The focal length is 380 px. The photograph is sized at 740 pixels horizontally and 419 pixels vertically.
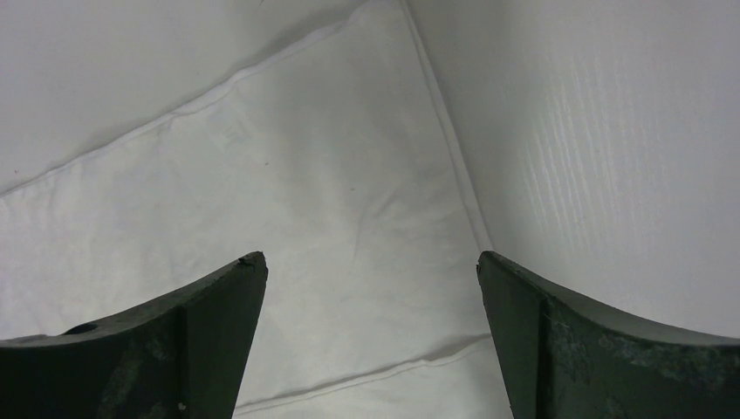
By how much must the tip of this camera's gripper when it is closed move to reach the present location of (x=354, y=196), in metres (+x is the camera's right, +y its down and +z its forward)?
(-0.011, -0.029, 0.090)

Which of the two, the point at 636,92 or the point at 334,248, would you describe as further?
the point at 334,248

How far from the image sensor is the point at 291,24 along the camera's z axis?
0.207m

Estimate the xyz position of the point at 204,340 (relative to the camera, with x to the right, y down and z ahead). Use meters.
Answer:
(-0.043, 0.032, 0.096)

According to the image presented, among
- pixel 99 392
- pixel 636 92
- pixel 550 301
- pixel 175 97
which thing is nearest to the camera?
pixel 99 392

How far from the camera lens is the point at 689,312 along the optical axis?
0.237m

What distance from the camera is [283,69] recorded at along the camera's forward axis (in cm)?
21.6

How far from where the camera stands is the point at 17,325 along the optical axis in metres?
0.325

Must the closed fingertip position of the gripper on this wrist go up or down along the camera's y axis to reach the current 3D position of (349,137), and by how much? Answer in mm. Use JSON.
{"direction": "up", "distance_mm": 64}

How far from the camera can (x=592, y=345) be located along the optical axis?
7.2cm

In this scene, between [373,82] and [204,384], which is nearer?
[204,384]

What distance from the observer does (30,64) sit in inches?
9.25

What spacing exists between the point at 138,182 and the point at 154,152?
0.092 ft

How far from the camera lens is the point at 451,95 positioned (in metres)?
0.210

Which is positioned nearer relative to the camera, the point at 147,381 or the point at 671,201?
the point at 147,381

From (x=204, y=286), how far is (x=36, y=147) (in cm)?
25.2

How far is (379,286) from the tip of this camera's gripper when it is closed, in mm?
116

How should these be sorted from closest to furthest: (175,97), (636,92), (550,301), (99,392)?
1. (99,392)
2. (550,301)
3. (636,92)
4. (175,97)

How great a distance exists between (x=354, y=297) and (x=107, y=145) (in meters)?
0.194

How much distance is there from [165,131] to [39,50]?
88mm

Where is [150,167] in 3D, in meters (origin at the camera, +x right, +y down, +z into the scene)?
(-0.149, -0.031, 0.251)

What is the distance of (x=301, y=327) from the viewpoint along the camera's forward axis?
0.930 ft

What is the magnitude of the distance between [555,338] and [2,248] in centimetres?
39.4

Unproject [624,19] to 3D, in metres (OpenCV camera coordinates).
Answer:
(0.125, -0.097, 0.186)

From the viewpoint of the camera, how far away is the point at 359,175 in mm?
233

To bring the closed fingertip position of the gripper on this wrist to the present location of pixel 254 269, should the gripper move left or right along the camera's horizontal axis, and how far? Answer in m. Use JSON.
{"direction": "left", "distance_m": 0.042}

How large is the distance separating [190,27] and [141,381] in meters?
0.209
